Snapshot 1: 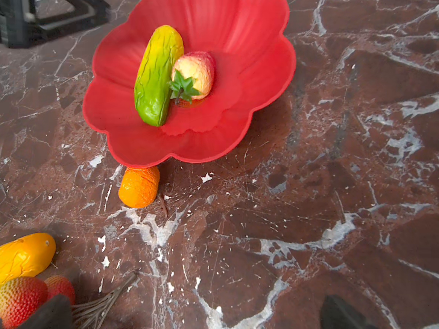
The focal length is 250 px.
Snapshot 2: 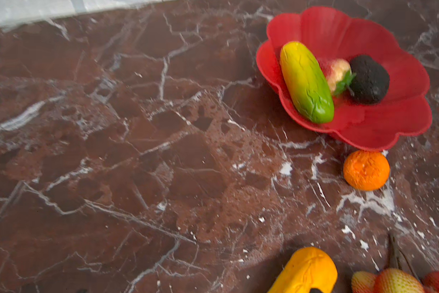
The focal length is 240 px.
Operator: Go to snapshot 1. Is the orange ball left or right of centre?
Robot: left
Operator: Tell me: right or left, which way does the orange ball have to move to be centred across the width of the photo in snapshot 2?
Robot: left
